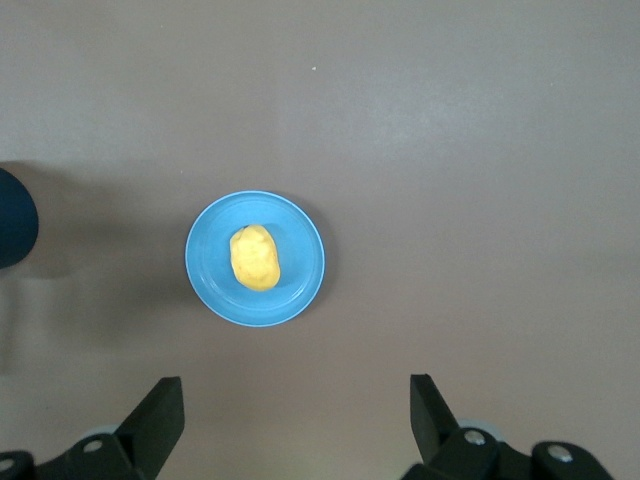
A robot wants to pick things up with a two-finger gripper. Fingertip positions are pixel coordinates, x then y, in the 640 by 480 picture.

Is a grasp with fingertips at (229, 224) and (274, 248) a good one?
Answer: No

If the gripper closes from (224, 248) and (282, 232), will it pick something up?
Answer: Yes

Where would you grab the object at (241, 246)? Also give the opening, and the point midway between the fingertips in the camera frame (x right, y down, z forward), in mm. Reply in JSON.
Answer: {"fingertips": [[228, 260], [285, 251]], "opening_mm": 81, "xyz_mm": [-90, 21, 538]}

